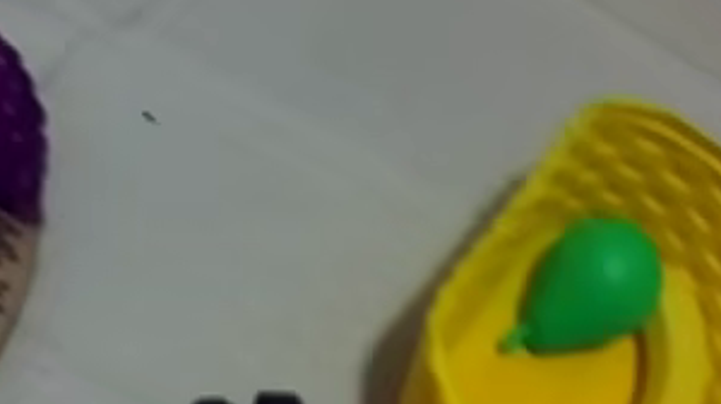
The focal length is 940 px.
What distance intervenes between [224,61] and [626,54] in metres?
0.27

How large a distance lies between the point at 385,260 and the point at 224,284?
0.08m

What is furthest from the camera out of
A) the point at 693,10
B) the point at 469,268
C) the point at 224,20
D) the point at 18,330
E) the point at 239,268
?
the point at 693,10

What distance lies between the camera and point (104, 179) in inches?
17.72

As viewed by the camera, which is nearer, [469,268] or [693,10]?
[469,268]

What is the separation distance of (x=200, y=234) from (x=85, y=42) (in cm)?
13.0

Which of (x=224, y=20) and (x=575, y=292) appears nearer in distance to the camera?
(x=575, y=292)

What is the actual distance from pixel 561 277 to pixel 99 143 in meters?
0.24

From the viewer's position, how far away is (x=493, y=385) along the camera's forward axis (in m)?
0.45

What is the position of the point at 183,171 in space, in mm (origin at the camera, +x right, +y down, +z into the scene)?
(-89, -15, 465)

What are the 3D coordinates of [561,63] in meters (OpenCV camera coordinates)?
(0.127, -0.087, 0.577)

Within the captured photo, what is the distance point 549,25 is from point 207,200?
0.859 ft

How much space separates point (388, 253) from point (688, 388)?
170 mm

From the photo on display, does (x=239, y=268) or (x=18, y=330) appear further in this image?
(x=239, y=268)

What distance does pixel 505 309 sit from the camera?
0.45 m

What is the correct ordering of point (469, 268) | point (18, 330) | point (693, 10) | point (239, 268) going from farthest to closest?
point (693, 10) > point (239, 268) > point (18, 330) > point (469, 268)

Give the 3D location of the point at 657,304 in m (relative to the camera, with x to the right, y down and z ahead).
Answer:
(0.154, 0.052, 0.465)

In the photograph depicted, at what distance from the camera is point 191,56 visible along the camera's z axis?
50.0cm

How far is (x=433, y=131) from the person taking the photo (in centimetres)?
52.1

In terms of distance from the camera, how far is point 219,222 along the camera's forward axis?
17.99 inches

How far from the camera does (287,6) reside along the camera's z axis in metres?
0.54

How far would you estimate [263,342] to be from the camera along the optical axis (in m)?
0.43

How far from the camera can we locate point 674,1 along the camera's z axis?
59.1cm
